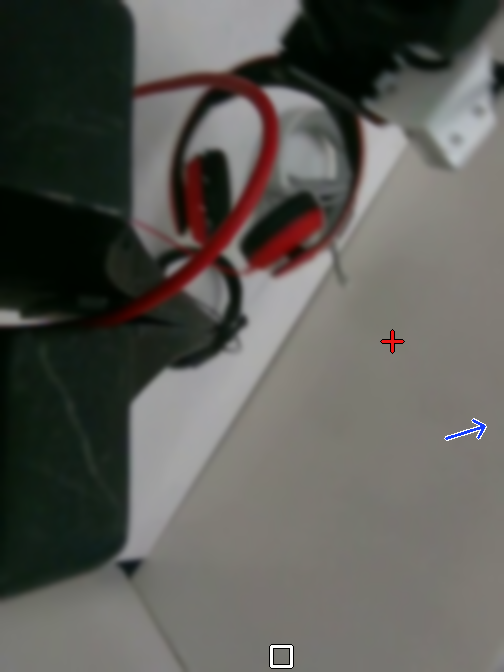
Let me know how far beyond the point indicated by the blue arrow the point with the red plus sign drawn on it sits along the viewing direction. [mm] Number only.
122

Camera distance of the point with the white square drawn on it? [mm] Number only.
616

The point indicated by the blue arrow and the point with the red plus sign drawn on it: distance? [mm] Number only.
192

